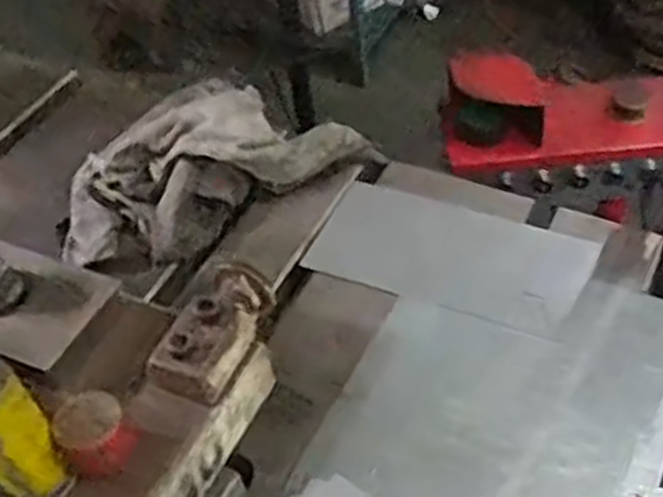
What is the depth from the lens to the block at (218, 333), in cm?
57.2
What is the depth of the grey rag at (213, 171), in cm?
85.6
